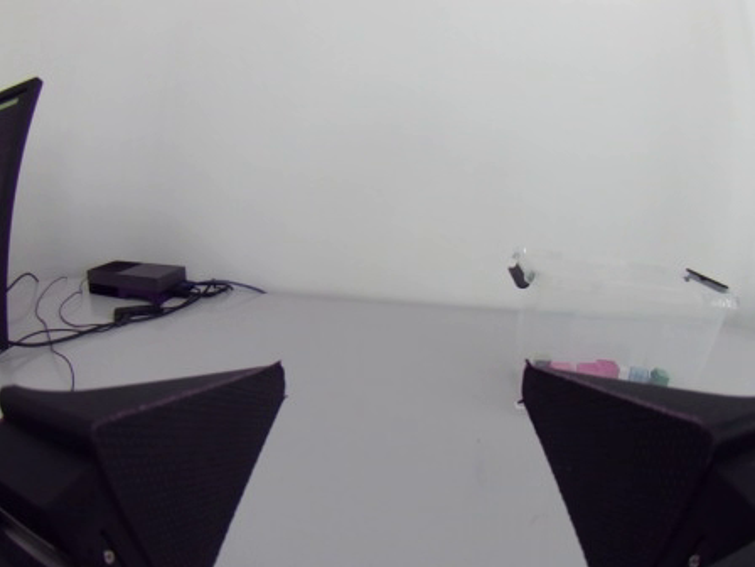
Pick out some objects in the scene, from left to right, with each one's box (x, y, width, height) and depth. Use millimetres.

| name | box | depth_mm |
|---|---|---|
| clear plastic box | [514, 250, 224, 138] | 362 |
| pink block | [576, 359, 44, 19] | 383 |

